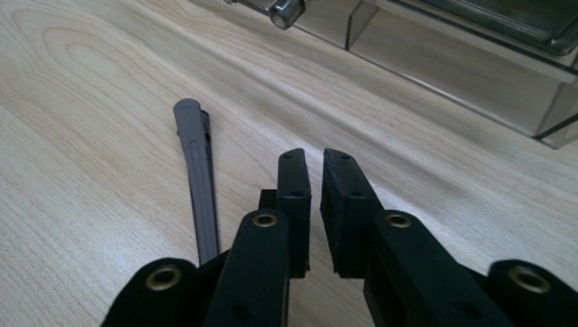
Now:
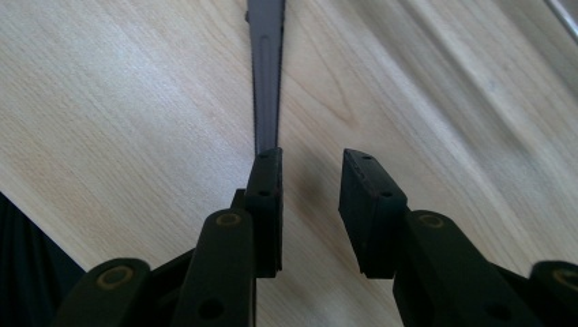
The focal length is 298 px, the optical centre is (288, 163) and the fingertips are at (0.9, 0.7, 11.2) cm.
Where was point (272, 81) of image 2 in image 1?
[204, 174]
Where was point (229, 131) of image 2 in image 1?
[170, 229]
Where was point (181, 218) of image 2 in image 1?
out of view
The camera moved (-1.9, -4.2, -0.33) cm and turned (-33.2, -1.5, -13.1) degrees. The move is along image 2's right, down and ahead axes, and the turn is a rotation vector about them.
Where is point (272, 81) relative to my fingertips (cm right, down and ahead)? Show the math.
Match in image 1: (204, 174)
Lens distortion: small
Without the rotation = (204, 174) rotated by (33.2, 1.5, 13.1) degrees = (220, -39)
Parallax in y = -39 - 81 = -120 px
Pixels from centre = -39 - 163 = -202 px
Depth = (focal length * move down - pixels from centre * move ahead) / parallax = (298 * (-4.2) - (-202) * (-0.33)) / (-120) = (-1251.6 - 66.66) / (-120) = -1318.26 / (-120) = 11.0 cm
Right of the camera = (x - centre x) * depth / focal length = (272 - 288) * 11.0 / 298 = -0.6 cm
Down from the camera = (y - centre y) * depth / focal length = (81 - 163) * 11.0 / 298 = -3.0 cm
From the fingertips = (right, down, depth) - fingertips = (-0.6, -3.0, 11.0) - (0.9, 0.7, 11.2) = (-1.5, -3.7, -0.2) cm
Is that point where the fingertips would close? no
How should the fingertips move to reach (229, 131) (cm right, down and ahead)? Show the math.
Match in image 1: (170, 229)
Lens distortion: small
Without the rotation = (170, 229) rotated by (33.2, 1.5, 13.1) degrees = (180, 21)
Parallax in y = 21 - 131 = -110 px
Pixels from centre = 21 - 163 = -142 px
Depth = (focal length * move down - pixels from centre * move ahead) / parallax = (298 * (-4.2) - (-142) * (-0.33)) / (-110) = (-1251.6 - 46.86) / (-110) = -1298.46 / (-110) = 11.8 cm
Right of the camera = (x - centre x) * depth / focal length = (229 - 288) * 11.8 / 298 = -2.3 cm
Down from the camera = (y - centre y) * depth / focal length = (131 - 163) * 11.8 / 298 = -1.3 cm
From the fingertips = (right, down, depth) - fingertips = (-2.3, -1.3, 11.8) - (0.9, 0.7, 11.2) = (-3.2, -2.0, 0.6) cm
Is that point where the fingertips would close? maybe
